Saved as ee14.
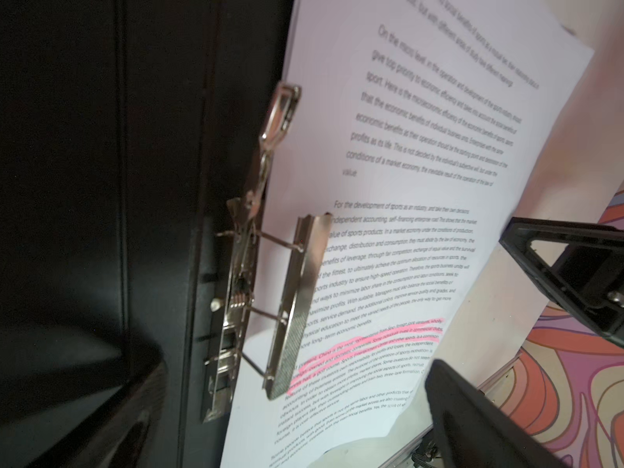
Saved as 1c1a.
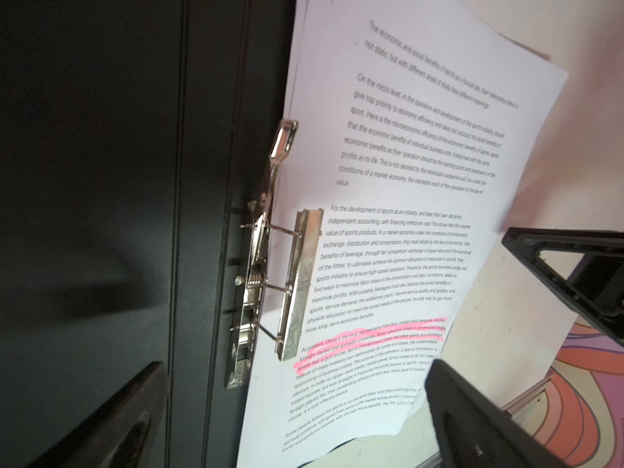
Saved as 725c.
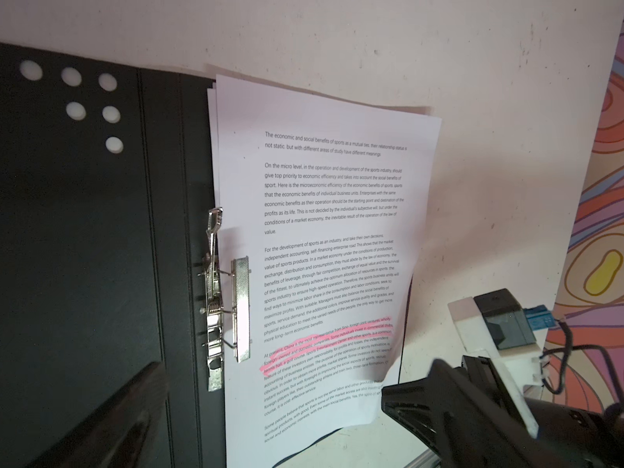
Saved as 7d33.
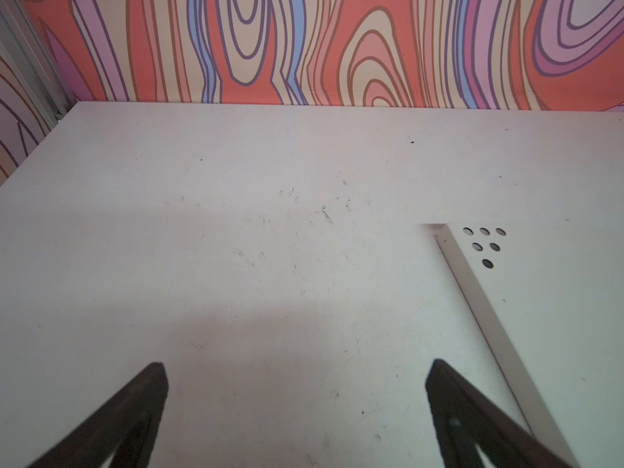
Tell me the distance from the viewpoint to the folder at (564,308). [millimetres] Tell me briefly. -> It's roughly 209 mm from the lens.
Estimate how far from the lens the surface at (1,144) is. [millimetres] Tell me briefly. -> That's 263 mm.
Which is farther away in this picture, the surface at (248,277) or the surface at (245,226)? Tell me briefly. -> The surface at (245,226) lies farther out.
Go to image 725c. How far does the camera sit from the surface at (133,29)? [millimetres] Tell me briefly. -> I'd say 130 mm.
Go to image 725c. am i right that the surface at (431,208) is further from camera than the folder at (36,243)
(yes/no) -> Yes
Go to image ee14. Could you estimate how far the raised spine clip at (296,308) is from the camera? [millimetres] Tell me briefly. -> 86 mm or so.
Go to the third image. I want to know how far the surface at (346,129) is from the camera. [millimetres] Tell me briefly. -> Roughly 216 mm from the viewpoint.
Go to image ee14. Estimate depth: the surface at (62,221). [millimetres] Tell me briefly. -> Close to 61 mm.
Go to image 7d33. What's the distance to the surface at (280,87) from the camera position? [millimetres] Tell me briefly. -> I'd estimate 392 mm.
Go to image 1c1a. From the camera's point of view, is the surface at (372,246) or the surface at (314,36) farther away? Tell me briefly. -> It would be the surface at (372,246).
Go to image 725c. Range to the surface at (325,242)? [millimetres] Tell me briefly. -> That's 227 mm.
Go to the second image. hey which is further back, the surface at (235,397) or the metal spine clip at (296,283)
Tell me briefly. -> The surface at (235,397) is more distant.
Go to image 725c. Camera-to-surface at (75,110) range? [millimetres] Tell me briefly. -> That's 122 mm.
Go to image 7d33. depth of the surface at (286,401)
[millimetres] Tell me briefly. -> Roughly 150 mm from the viewpoint.
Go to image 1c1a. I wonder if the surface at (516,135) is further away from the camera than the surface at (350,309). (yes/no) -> Yes
